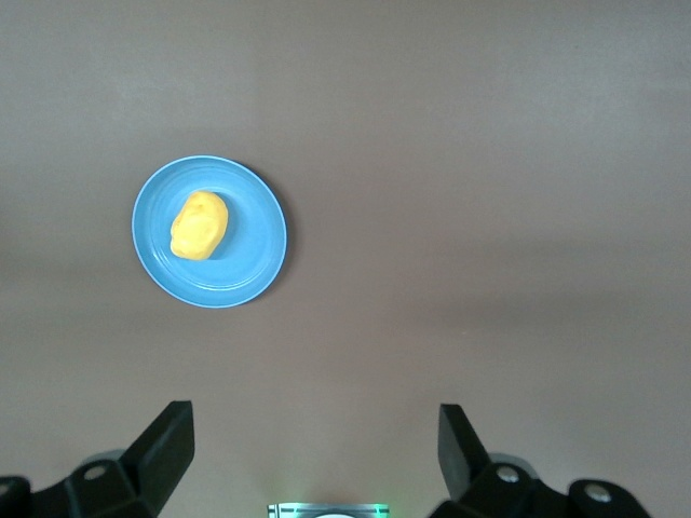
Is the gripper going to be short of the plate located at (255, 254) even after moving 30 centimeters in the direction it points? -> yes
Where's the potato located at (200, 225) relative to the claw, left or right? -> left
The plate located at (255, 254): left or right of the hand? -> left
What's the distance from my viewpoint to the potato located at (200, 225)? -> 49.8 centimeters
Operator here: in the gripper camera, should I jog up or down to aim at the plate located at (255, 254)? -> up
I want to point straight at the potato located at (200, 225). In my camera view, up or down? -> up
